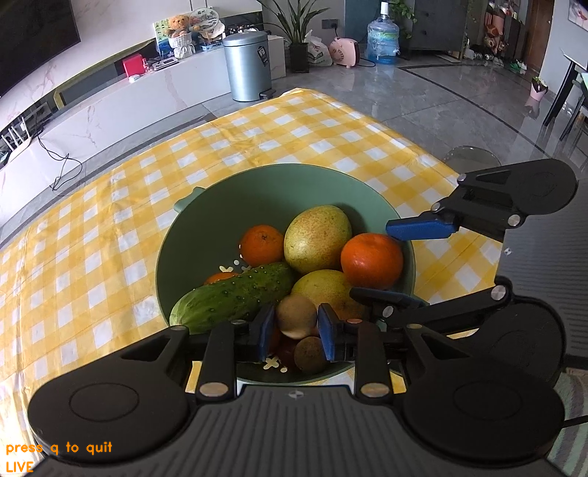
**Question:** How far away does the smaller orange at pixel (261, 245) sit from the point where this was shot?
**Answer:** 0.258 m

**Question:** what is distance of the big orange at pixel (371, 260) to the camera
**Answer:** 0.184 m

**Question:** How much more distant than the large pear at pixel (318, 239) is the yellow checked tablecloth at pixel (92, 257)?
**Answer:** 0.072 m

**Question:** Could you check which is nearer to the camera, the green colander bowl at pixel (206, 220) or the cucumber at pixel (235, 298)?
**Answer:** the cucumber

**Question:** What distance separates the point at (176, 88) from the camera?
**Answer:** 1.305 m

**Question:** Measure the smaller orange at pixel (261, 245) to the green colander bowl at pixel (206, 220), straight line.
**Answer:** 0.058 m

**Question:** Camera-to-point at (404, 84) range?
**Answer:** 1.590 m

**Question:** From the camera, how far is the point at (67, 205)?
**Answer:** 0.372 m

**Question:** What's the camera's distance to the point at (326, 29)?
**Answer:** 1.744 m

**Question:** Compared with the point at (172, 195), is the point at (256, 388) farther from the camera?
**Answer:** no

